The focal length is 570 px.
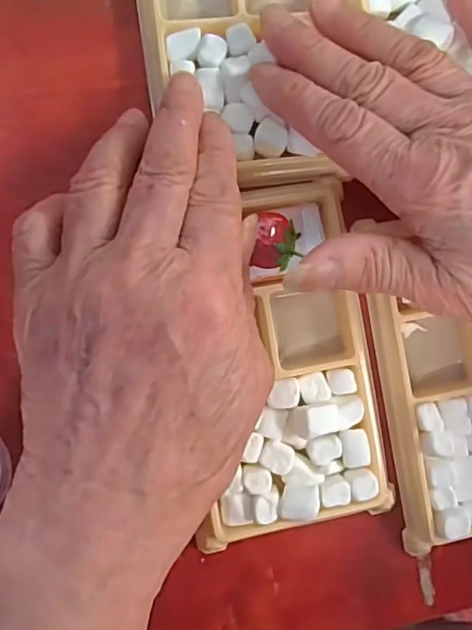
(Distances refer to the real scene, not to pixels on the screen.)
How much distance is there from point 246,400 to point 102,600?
69 mm

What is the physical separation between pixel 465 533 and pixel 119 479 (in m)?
0.142

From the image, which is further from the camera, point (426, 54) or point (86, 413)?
point (426, 54)

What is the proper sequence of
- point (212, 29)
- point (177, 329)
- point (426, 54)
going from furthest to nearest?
point (212, 29) > point (426, 54) > point (177, 329)

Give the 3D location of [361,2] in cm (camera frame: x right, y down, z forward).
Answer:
(5.1, -12.7, 22.4)

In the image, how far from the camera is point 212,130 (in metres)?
0.209

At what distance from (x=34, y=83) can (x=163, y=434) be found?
0.488ft

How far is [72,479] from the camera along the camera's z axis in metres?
0.170

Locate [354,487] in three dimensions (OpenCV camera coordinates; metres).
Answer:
(0.046, 0.067, 0.225)

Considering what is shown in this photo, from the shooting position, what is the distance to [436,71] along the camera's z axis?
195 mm

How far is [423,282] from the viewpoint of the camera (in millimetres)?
187

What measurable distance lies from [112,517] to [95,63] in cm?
16.9

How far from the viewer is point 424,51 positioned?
0.644 ft

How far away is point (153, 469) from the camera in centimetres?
16.8

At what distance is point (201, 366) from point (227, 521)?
8.6 cm

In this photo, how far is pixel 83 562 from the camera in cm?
16.9

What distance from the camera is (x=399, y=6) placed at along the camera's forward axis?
0.226m

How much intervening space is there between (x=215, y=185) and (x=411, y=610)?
0.632 feet

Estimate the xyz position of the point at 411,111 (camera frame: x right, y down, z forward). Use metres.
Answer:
(0.060, -0.070, 0.190)

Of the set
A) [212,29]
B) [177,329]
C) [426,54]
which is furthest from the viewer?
[212,29]

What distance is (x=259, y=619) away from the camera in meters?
0.237
